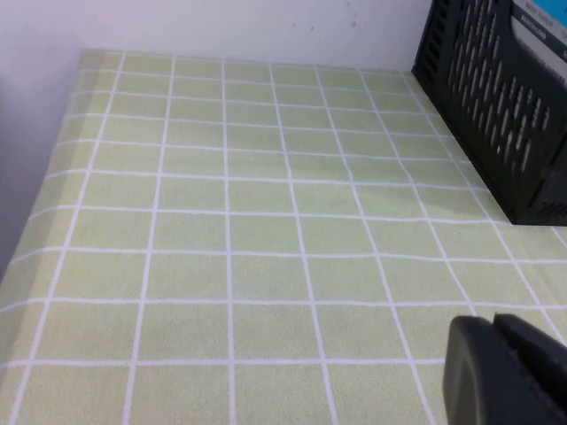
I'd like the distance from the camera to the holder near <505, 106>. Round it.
About 0.42 m.
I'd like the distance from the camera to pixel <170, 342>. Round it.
About 0.28 m.
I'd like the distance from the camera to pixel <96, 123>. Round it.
About 0.43 m.
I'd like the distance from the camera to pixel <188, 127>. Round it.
About 0.45 m.
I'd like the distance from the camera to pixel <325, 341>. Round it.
About 0.29 m.
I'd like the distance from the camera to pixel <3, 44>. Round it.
About 0.52 m.
